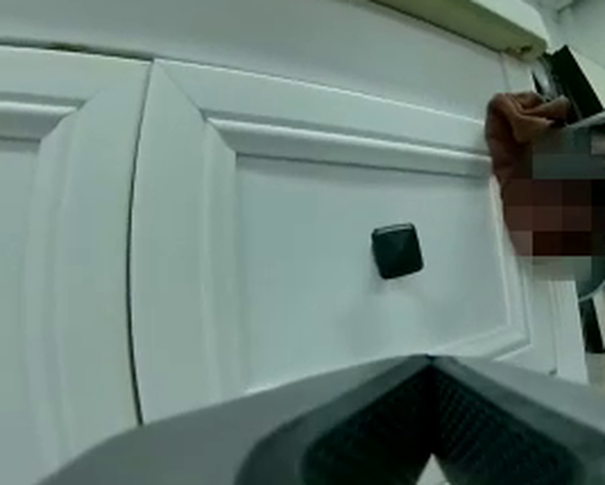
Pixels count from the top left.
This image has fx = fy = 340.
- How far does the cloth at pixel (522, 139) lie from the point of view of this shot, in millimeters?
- 190 millimeters.
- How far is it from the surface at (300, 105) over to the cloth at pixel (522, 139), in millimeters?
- 151 millimeters.
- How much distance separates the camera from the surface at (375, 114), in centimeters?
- 21.3 centimeters.
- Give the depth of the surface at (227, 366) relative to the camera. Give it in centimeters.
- 17.7 centimeters.
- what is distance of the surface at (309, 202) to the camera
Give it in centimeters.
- 20.3 centimeters.
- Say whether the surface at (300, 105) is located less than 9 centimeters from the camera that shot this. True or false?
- False.
